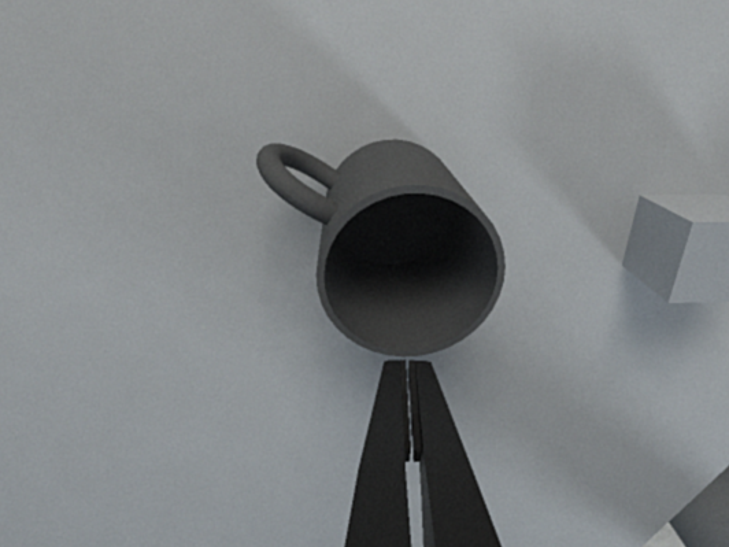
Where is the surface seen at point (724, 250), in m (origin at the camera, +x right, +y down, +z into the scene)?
(0.181, -0.012, 0.236)

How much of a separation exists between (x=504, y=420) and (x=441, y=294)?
15.6 cm

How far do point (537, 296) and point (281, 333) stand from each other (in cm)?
16.2

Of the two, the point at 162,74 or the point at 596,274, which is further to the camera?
the point at 596,274

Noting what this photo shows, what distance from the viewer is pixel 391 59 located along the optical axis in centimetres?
23.7

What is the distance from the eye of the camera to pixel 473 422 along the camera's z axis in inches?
13.39

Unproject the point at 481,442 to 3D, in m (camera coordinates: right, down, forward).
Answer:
(0.086, 0.123, 0.348)

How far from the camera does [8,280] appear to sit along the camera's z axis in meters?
0.281

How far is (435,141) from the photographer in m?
0.255

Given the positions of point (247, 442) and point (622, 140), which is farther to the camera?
point (247, 442)

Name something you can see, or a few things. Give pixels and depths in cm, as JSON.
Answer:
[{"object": "mug", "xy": [393, 246], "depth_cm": 27.6}, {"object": "block", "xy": [705, 247], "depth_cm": 23.5}]

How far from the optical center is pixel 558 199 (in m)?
0.271

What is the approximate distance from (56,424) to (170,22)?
26.3cm

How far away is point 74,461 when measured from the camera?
0.341m

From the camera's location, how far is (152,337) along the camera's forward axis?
301 millimetres

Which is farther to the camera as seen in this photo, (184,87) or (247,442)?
(247,442)

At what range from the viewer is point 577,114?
25.1 cm
